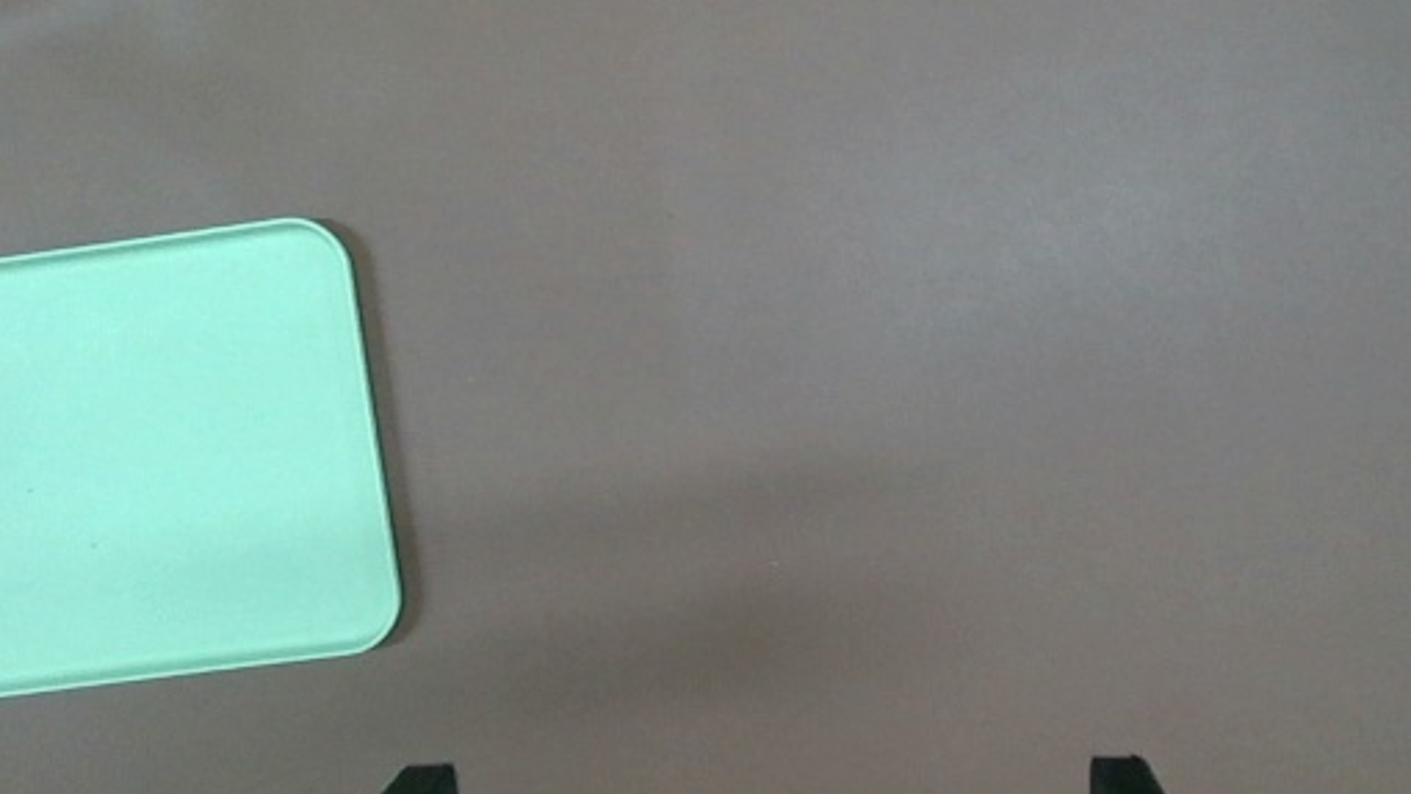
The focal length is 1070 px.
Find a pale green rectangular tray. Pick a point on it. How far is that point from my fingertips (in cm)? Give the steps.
Where the fingertips would meet: at (777, 776), depth: about 16.4 cm
Pale green rectangular tray: at (172, 491), depth: about 64.9 cm
Ahead = object depth - fingertip depth = 64.9 - 16.4 = 48.5 cm
Right of the fingertips: about -40.2 cm
Down from the fingertips: about 0.4 cm
Straight-line distance = sqrt(ahead^2 + right^2 + down^2) = sqrt(48.5^2 + (-40.2)^2 + 0.4^2) = 63.0 cm
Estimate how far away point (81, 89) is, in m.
0.644
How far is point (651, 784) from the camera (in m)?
0.654
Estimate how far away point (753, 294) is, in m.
0.636
